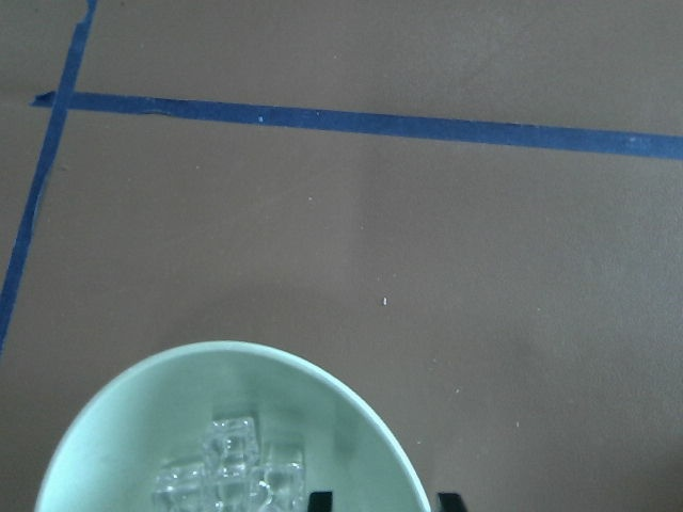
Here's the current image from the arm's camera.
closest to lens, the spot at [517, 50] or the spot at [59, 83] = spot at [517, 50]
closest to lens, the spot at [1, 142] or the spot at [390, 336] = spot at [390, 336]
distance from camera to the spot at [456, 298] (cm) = 21.0
